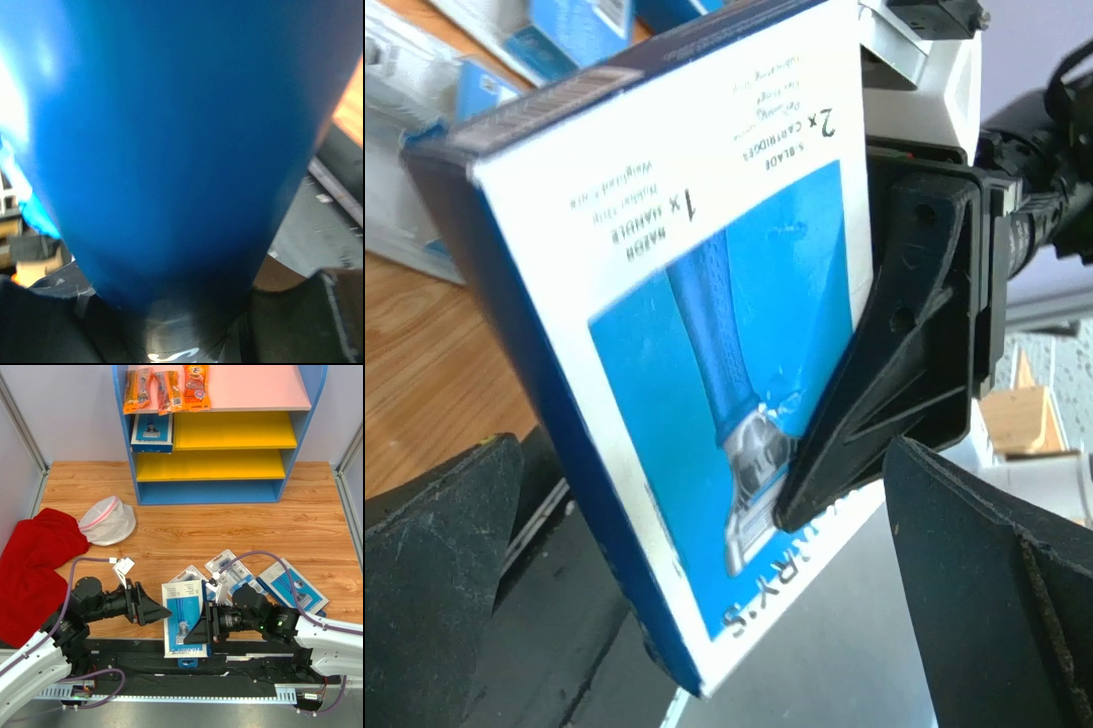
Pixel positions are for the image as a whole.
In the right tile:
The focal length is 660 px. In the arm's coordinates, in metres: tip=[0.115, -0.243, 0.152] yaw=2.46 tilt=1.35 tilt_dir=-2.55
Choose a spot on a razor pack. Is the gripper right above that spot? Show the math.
Razor pack: at (718, 304)
Going straight down, the gripper lands at: (628, 464)
Error right in the image ≈ 0.006 m
Error up in the image ≈ 0.040 m
Image right, in the arm's axes = (cos(yaw), sin(yaw)) = (cos(2.46), sin(2.46)) = (-0.777, 0.630)
Image up, in the arm's axes = (-sin(yaw), cos(yaw)) = (-0.630, -0.777)
Move = error right × image right + error up × image up = 0.006 × (-0.777, 0.630) + 0.040 × (-0.630, -0.777) = (-0.030, -0.027) m
Goal = tip + move = (0.115, -0.243) + (-0.030, -0.027) = (0.085, -0.270) m
Distance to move = √((-0.030)² + (-0.027)²) = 0.040 m
Lined up (within 0.02 m)? 0.040 ≥ 0.02, so no
